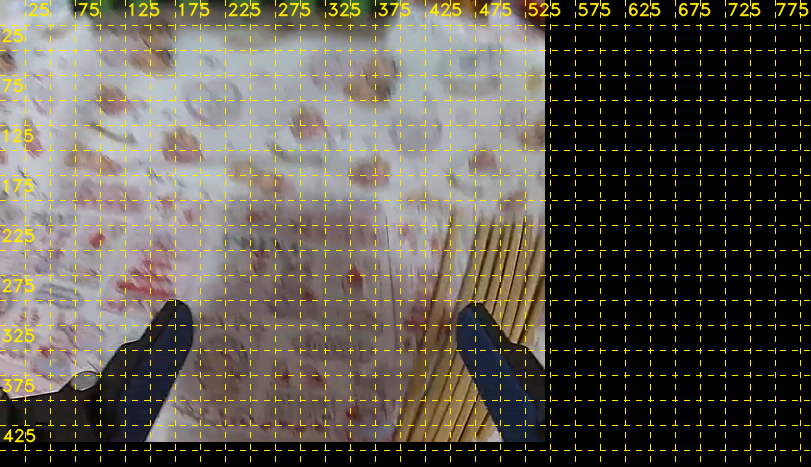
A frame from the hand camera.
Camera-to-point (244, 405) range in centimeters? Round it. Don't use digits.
Seventeen centimetres.

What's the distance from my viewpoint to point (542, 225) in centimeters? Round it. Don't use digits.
Twenty-six centimetres.

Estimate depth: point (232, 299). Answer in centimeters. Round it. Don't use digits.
Twenty-one centimetres.

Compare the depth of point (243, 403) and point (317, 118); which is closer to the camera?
Point (243, 403).

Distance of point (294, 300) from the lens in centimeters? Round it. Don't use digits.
Twenty-one centimetres.

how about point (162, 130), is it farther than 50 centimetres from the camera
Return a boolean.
False

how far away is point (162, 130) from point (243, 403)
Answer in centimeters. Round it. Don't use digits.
Seventeen centimetres.

